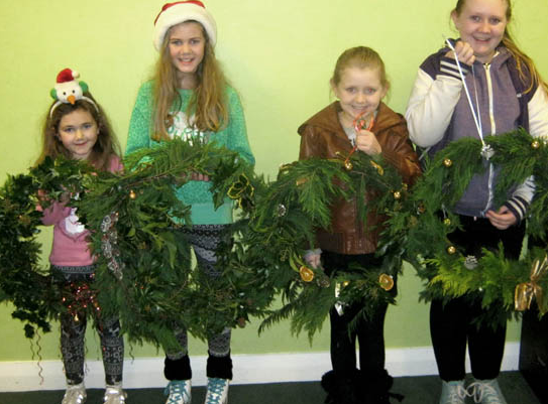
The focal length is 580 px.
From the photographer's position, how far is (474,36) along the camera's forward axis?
78.3 inches

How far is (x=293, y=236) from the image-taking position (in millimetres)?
1915

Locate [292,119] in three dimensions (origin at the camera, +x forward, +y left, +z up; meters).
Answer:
(2.48, -0.08, 0.35)

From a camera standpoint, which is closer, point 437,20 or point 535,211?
point 535,211

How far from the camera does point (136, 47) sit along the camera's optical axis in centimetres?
237

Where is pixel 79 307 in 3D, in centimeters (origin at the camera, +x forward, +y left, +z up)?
(208, 69, -38)

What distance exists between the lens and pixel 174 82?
2.16 metres

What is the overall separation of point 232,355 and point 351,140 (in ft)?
4.01

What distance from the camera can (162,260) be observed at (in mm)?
1988

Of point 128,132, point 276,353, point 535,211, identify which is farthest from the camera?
point 276,353

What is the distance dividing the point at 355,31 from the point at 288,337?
1.39 meters

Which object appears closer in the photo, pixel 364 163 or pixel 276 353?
pixel 364 163

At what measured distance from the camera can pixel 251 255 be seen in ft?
6.40

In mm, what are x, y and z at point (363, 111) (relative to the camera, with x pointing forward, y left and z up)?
(2024, -316, 319)

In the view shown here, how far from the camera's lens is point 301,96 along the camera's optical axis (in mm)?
2452

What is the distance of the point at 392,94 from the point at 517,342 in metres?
1.30

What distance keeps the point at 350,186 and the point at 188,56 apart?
78 centimetres

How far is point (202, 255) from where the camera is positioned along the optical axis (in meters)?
2.23

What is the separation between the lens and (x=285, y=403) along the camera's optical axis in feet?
8.23

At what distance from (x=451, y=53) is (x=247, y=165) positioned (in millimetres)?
812

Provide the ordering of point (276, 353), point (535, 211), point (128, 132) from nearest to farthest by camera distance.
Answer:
point (535, 211)
point (128, 132)
point (276, 353)

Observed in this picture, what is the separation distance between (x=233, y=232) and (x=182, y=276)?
0.78 feet
